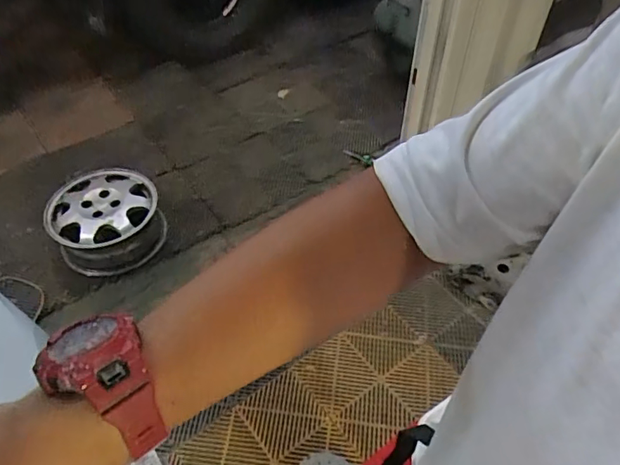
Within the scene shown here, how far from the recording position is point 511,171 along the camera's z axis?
0.276 metres

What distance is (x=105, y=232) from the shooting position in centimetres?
168.8

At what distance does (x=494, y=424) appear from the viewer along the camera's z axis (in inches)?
13.19

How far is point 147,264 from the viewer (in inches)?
70.56

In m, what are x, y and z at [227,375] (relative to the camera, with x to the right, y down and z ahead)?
(-0.048, 0.083, 0.293)

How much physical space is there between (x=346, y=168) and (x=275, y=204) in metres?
0.358

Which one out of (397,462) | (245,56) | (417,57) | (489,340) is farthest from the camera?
(245,56)

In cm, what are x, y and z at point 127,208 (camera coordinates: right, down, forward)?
(-63.9, -8.5, 177.7)

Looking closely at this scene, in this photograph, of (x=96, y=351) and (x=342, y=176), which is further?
(x=342, y=176)

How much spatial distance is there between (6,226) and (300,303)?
1.920 meters

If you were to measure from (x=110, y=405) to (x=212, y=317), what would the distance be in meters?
0.073

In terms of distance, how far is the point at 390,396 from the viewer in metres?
1.534

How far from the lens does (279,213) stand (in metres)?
2.031

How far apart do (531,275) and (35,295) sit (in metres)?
1.789

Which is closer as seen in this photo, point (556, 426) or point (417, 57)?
point (556, 426)

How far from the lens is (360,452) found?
1.443 metres

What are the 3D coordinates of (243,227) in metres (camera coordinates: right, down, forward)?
(-0.265, -0.019, 2.034)

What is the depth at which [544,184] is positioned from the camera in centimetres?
27.1

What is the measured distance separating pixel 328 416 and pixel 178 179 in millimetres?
1115

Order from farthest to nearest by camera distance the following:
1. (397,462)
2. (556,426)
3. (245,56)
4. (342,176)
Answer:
(245,56), (342,176), (397,462), (556,426)

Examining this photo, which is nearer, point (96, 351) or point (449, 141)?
point (96, 351)

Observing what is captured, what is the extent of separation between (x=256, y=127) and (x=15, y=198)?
105.8 centimetres

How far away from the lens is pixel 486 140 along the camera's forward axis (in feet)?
0.944
